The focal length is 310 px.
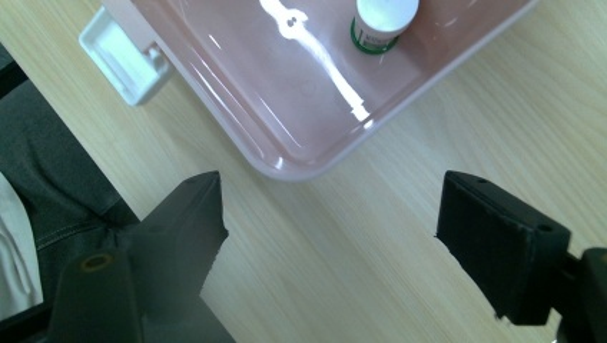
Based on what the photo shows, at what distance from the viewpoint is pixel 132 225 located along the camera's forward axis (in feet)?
1.347

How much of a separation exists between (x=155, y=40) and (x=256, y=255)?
18.9 cm

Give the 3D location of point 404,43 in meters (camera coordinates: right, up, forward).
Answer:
(0.084, 0.106, 0.253)

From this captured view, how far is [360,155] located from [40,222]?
1.190 feet

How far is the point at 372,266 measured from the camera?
0.268 metres

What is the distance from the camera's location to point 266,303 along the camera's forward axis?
274mm

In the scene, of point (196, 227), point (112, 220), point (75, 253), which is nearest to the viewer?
point (196, 227)

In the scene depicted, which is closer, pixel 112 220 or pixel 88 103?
pixel 88 103

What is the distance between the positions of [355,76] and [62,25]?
0.259 m

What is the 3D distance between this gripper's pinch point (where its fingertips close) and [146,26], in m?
0.110

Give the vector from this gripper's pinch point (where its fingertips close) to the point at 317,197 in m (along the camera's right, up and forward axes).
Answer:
(0.004, -0.014, 0.154)

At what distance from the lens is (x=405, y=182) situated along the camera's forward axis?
0.262 metres

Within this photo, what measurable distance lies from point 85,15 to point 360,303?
0.347 meters

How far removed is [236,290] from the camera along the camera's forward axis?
273mm

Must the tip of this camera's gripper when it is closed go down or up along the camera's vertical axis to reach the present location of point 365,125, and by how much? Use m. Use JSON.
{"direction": "up", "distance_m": 0.047}

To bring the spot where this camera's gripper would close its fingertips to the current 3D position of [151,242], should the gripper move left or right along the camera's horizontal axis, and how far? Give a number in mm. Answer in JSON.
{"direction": "left", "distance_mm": 41}

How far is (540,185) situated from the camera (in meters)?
0.257

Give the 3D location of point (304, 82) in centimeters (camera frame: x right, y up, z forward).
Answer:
(0.2, 7.5, 25.9)

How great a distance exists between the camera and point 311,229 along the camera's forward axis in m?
0.268

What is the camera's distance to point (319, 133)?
262mm

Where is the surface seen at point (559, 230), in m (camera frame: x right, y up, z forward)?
(0.055, -0.013, 0.066)

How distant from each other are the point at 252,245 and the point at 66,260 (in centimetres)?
24.4

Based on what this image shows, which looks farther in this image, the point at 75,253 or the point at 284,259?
the point at 75,253

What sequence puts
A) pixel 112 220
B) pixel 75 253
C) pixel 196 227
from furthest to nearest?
pixel 112 220 → pixel 75 253 → pixel 196 227

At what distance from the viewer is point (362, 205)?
26.5 centimetres

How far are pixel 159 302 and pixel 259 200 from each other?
199 millimetres
